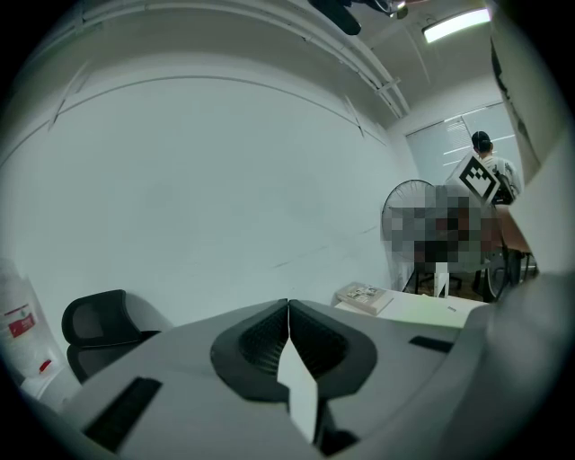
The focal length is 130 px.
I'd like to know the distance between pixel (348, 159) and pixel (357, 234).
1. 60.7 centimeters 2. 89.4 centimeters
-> 1
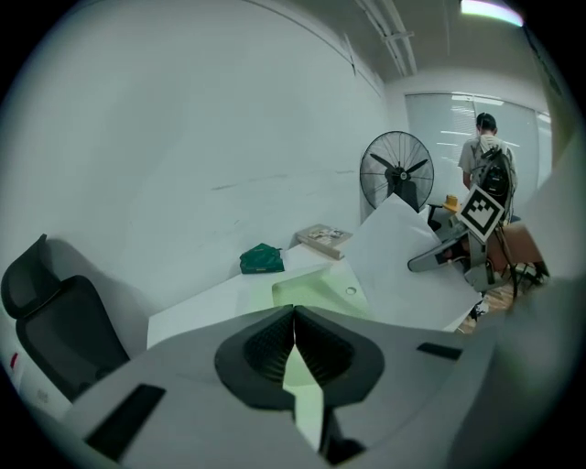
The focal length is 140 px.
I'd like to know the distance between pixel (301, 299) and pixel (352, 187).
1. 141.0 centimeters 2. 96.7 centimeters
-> 2
